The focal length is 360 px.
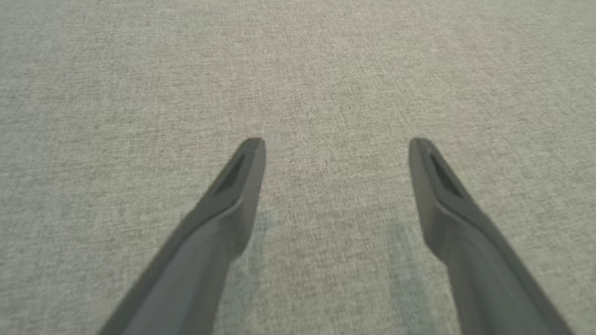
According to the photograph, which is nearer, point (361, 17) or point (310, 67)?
point (310, 67)

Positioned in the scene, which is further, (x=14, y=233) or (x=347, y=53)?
(x=347, y=53)

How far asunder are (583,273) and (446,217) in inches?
3.19

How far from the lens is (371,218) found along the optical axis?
127mm

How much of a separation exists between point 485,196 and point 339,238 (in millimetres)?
60

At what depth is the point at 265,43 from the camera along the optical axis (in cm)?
19.4

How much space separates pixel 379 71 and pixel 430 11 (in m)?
0.09

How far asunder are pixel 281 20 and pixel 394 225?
14.6cm

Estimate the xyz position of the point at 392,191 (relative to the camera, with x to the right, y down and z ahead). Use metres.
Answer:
(0.036, 0.009, 0.134)

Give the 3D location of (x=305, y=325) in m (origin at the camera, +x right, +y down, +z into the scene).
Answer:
(0.002, 0.045, 0.107)

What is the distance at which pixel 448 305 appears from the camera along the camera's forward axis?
110 mm

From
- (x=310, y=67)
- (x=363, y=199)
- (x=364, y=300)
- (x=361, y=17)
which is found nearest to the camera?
(x=364, y=300)

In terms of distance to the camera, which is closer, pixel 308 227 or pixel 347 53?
pixel 308 227

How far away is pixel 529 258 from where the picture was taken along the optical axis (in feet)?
0.39

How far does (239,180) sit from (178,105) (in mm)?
85

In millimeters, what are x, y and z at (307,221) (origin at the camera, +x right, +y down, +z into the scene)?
(4, 18, 126)

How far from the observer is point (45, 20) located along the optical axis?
0.20m

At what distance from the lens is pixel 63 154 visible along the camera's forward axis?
14.1cm

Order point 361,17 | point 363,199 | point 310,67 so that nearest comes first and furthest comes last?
point 363,199 < point 310,67 < point 361,17

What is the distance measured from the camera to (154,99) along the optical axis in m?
0.16

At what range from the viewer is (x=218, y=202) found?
83mm

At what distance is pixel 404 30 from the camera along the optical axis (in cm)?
20.8

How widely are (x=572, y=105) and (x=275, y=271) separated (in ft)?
0.55
